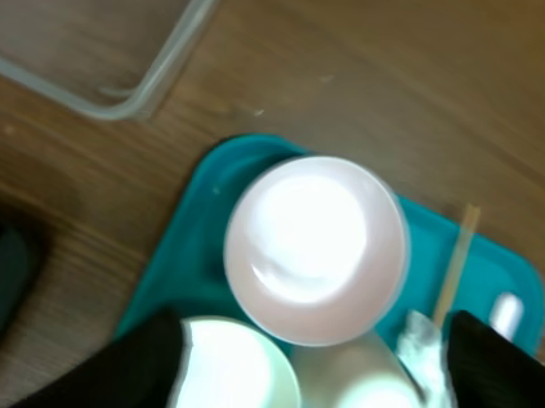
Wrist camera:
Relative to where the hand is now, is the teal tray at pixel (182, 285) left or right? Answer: left
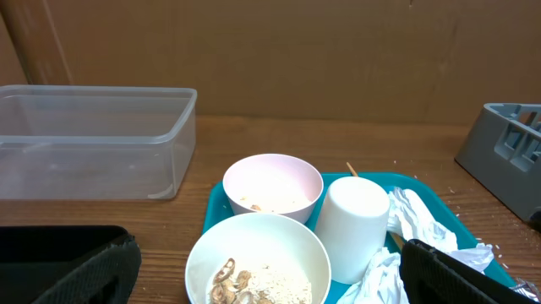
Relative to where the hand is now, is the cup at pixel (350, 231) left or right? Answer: right
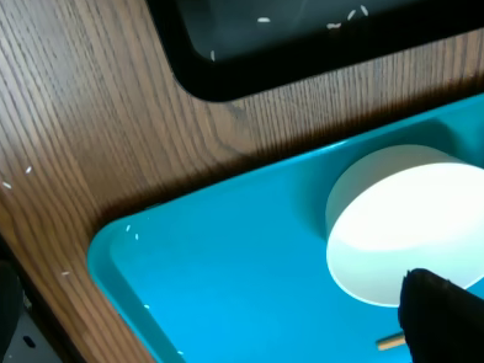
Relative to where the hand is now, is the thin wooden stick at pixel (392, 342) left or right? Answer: right
